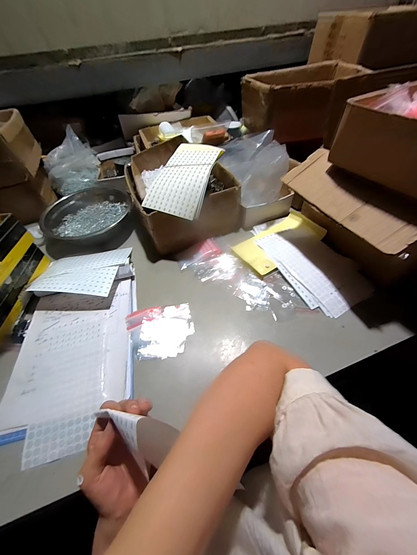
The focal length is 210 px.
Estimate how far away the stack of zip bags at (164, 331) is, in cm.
43.1
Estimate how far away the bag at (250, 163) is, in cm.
60.8
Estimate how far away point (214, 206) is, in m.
0.542
